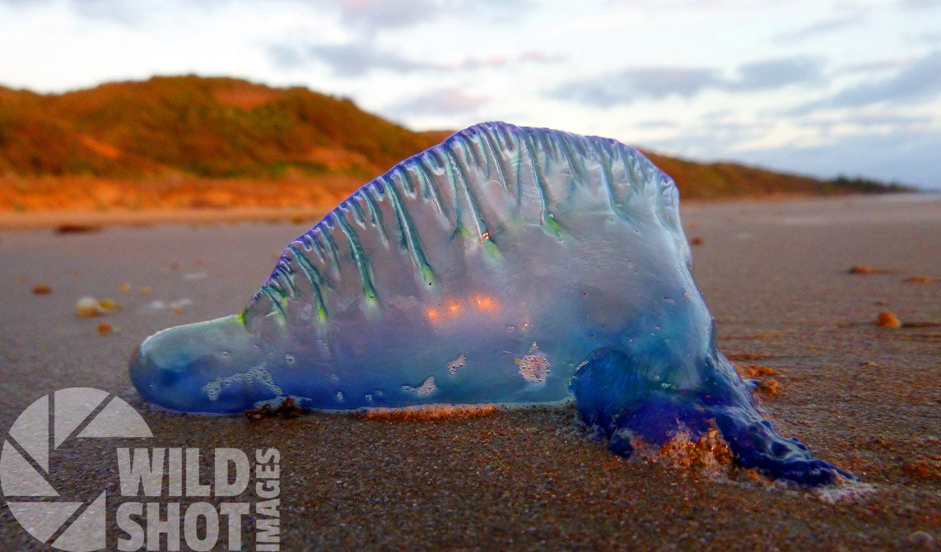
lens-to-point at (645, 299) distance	103 millimetres
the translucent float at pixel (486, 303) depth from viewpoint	103 millimetres
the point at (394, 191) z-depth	105 millimetres
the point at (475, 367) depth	105 millimetres
